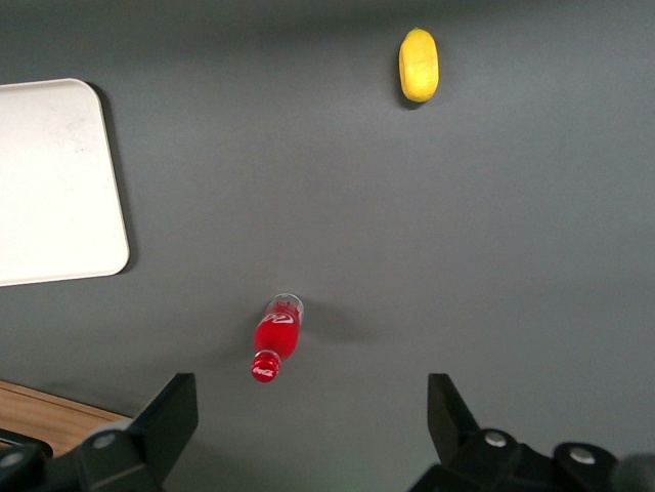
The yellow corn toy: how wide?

1.8 inches

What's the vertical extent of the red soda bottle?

7.3 inches

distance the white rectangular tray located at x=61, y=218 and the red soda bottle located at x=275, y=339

14.6 inches

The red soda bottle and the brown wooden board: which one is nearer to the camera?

the red soda bottle

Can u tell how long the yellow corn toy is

3.5 inches

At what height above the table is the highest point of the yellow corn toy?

2.1 inches

